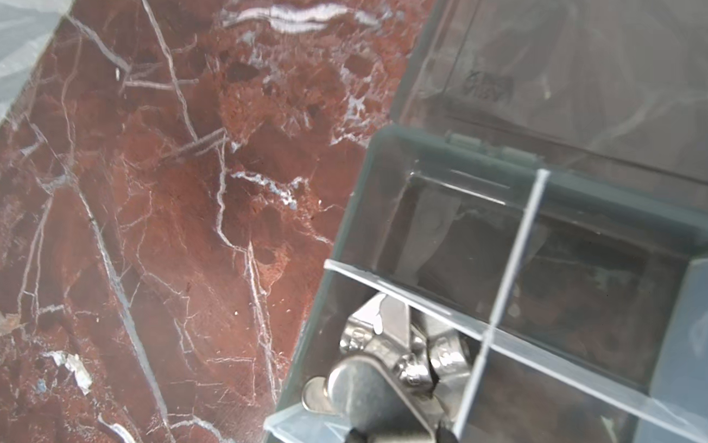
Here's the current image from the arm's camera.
From where the camera stands, is the point at x=313, y=233 or the point at x=358, y=341 closer? -> The point at x=358, y=341
Is the distance from the camera to the point at x=145, y=432 greater than the distance to the point at x=670, y=319? Reply YES or NO. -> YES
For this image, determine the depth of the point at x=207, y=310. -> 25.0 cm
